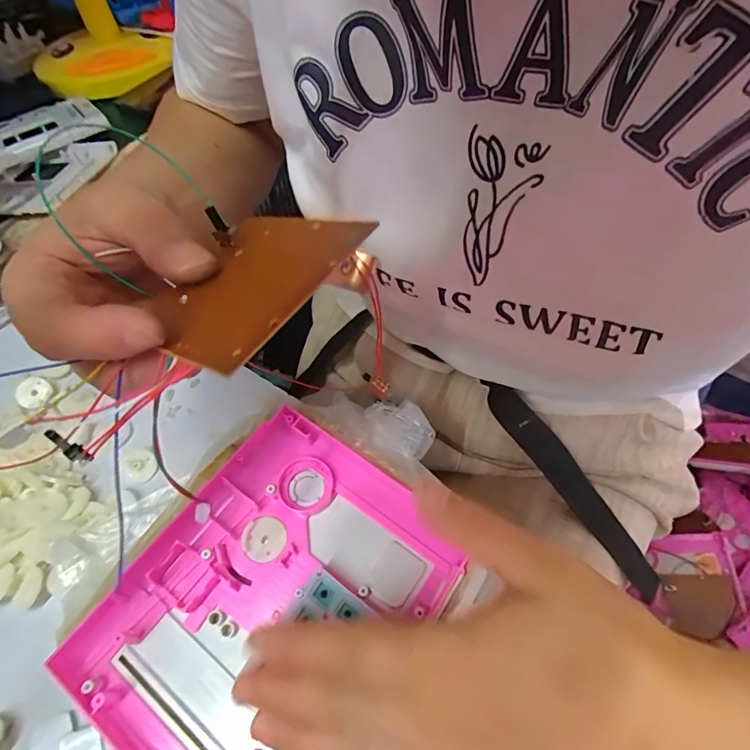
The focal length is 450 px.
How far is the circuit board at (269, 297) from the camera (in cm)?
15.2
